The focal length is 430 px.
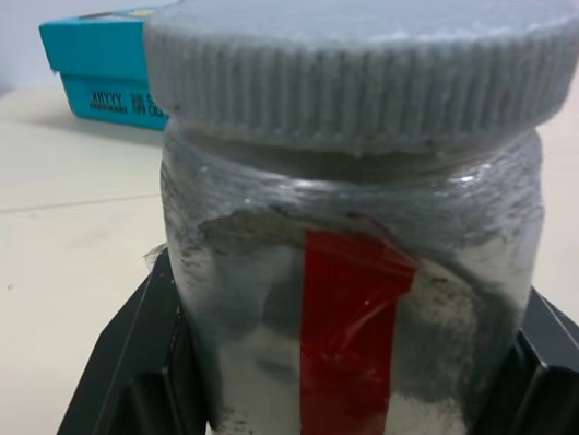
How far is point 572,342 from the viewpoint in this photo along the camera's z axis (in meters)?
0.063

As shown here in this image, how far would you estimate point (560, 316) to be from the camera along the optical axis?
0.067 meters

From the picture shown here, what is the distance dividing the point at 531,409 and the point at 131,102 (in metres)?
0.391

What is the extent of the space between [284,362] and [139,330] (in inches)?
0.87

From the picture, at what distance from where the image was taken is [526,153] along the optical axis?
5.9cm

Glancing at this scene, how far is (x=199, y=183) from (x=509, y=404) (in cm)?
5.4

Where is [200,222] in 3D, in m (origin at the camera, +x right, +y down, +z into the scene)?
(-0.012, 0.001, 0.056)

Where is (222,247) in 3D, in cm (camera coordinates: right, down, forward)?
(-0.9, 0.4, 5.5)

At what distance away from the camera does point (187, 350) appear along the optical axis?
0.064 metres

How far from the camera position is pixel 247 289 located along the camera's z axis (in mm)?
56

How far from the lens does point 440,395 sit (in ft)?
0.197

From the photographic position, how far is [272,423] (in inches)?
2.50

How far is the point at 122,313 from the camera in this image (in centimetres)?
6.6

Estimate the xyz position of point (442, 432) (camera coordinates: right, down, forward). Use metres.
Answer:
(0.022, 0.031, 0.064)

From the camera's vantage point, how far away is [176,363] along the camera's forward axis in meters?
0.060

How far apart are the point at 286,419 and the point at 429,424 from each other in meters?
0.020

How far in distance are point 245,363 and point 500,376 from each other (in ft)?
0.122
